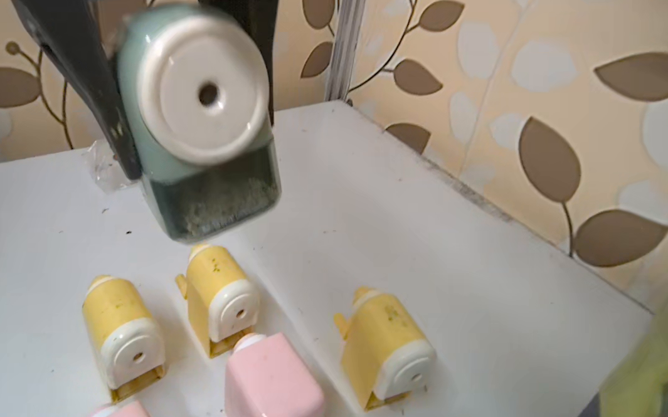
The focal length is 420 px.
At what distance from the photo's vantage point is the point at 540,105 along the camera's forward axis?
0.603 metres

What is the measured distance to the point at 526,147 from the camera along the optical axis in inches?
24.77

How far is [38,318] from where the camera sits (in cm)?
36.6

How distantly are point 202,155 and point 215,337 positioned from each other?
0.811 feet

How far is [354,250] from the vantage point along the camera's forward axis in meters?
0.535

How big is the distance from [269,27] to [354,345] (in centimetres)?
28.0

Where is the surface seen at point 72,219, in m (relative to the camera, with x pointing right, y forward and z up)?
(-0.327, 0.479, -0.012)

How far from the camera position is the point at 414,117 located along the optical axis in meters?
0.740

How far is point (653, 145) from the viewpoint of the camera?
538 mm

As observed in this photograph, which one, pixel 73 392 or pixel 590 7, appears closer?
pixel 73 392

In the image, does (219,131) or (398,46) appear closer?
(219,131)

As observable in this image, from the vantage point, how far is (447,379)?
1.379ft

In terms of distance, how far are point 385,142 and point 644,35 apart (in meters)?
0.355

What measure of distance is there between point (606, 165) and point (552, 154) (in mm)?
59

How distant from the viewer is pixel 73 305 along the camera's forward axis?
38.7 cm

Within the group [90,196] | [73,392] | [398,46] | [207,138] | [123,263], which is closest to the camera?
[207,138]

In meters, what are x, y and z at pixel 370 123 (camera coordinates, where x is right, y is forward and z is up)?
(0.061, 0.819, 0.147)

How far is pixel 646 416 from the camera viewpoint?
0.156 m

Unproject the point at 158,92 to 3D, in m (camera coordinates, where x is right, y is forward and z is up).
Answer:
(-0.059, 0.135, 0.037)

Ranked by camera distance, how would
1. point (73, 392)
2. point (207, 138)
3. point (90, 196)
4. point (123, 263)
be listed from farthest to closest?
1. point (90, 196)
2. point (123, 263)
3. point (73, 392)
4. point (207, 138)

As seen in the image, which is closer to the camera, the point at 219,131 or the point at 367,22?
the point at 219,131

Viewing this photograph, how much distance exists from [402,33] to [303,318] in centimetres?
48.4

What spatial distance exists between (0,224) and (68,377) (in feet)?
0.778
